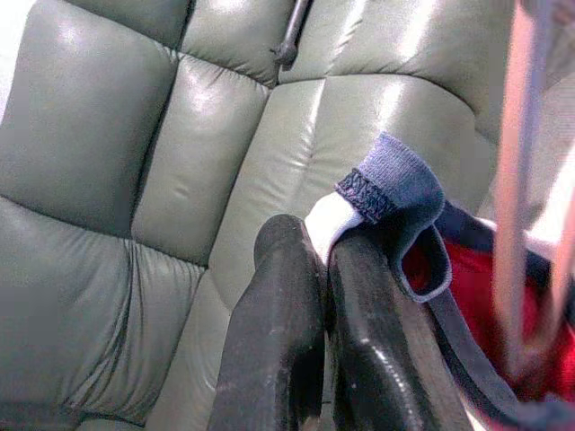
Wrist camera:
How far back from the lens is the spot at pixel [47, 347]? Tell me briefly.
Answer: Estimated at 90.5 centimeters.
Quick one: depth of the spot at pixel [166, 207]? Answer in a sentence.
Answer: I'd say 94.6 centimeters.
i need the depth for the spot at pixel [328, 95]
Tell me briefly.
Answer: Approximately 68.9 centimeters.
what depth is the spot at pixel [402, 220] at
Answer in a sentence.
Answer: I'd estimate 8.0 centimeters.
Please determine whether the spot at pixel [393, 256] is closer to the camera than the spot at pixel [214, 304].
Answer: Yes.
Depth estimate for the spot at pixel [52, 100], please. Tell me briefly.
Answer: Roughly 85.6 centimeters from the viewpoint.
